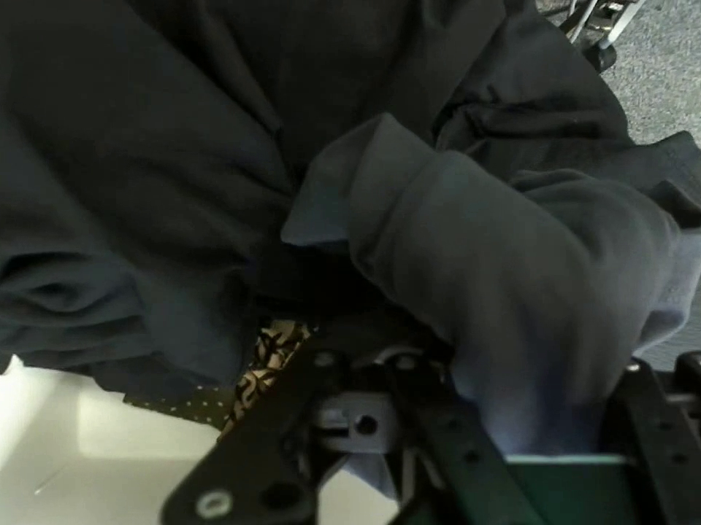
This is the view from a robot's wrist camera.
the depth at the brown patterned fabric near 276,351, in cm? 39.2 cm
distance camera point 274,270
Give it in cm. 29.6 cm
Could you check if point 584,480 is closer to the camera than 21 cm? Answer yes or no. yes
